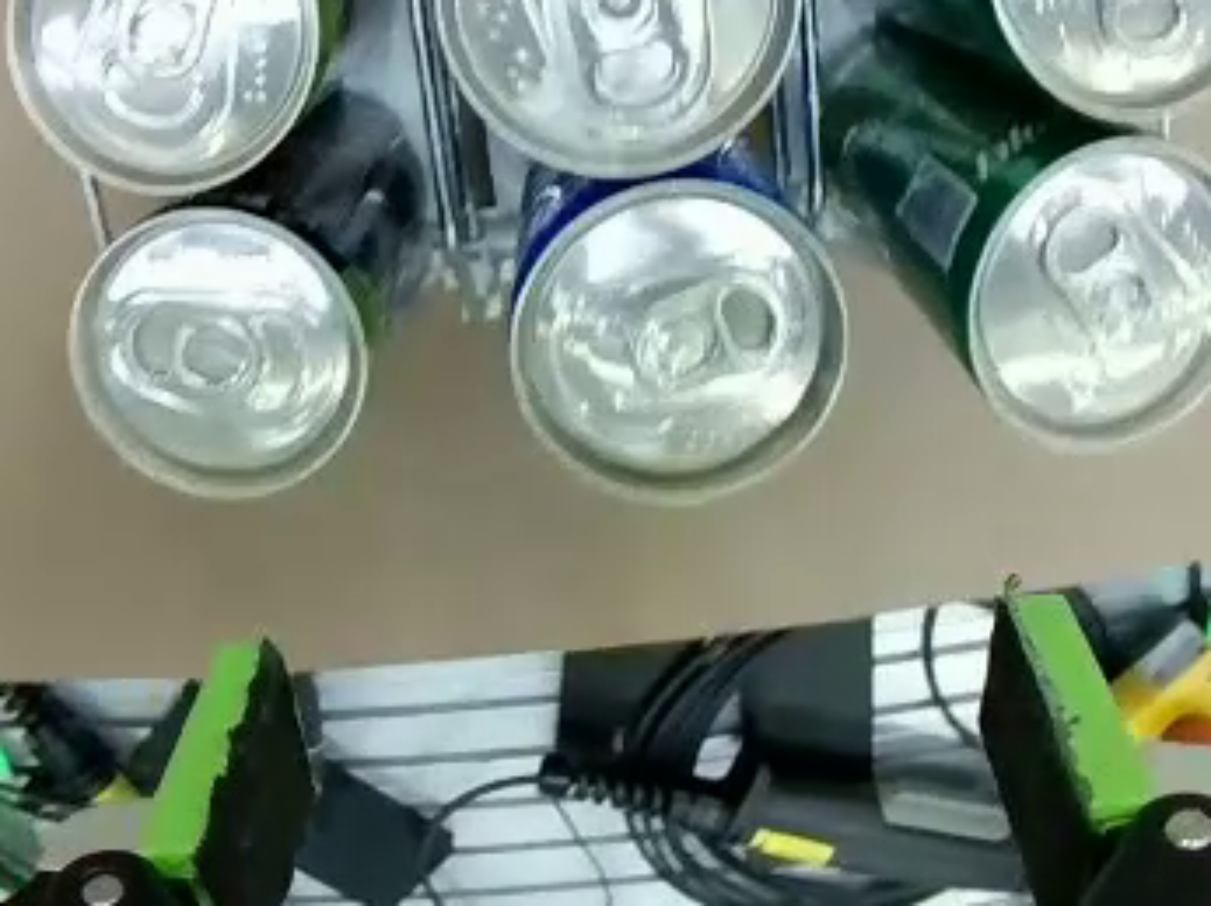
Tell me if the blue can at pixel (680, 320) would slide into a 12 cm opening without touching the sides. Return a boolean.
True

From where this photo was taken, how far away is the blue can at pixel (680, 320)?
Approximately 19 cm.

